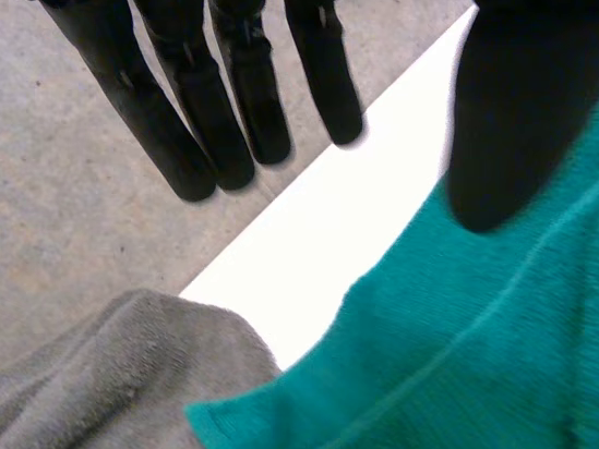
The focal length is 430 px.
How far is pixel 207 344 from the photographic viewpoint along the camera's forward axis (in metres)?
0.332

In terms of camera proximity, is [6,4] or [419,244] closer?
[419,244]

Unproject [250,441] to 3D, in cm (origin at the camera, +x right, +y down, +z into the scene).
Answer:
(-2.6, 11.4, 22.5)

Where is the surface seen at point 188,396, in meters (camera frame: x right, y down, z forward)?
(-0.076, 0.117, 0.295)

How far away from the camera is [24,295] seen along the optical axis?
0.508m

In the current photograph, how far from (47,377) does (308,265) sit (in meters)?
0.239

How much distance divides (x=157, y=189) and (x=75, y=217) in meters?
0.101

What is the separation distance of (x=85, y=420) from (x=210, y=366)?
3.29 inches

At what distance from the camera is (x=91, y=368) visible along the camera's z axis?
0.297m

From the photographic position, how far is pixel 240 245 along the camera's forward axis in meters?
0.544

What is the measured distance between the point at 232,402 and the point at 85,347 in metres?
0.141

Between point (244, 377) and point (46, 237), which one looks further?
point (46, 237)

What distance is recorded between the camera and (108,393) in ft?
0.944

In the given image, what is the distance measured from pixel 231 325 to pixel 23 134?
338mm

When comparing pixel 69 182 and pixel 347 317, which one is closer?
pixel 347 317

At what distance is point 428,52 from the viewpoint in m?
0.783

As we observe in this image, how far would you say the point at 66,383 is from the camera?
29.2cm

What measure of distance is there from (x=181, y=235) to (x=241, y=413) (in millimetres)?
364

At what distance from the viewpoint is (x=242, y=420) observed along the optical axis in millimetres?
235

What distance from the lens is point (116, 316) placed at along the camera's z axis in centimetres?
33.1

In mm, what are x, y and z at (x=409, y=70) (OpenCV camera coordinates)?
(198, -277, 757)
